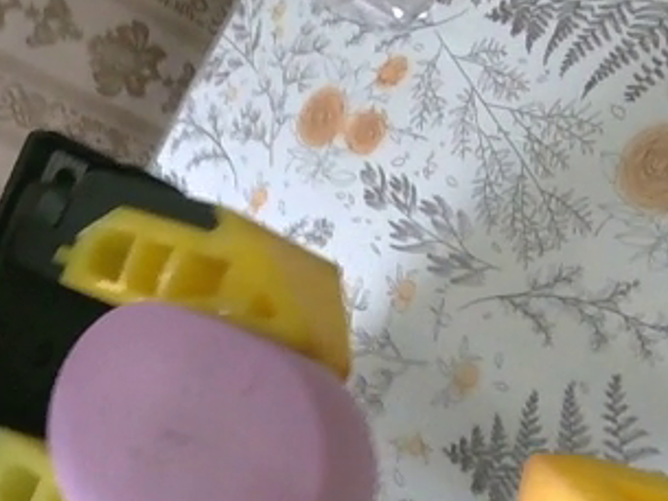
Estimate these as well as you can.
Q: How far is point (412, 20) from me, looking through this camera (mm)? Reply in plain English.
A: Seen from the camera, point (412, 20) lies at a depth of 509 millimetres.
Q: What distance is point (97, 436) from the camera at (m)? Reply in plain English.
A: In camera coordinates, point (97, 436) has a depth of 0.143 metres.
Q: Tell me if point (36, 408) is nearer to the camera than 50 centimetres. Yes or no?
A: Yes.
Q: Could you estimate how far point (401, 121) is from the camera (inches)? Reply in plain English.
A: Point (401, 121) lies at roughly 19.5 inches from the camera.
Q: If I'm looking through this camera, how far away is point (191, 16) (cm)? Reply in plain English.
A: Along the camera's viewing axis, point (191, 16) is 70.4 centimetres out.
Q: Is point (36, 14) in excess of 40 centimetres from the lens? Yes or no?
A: Yes.
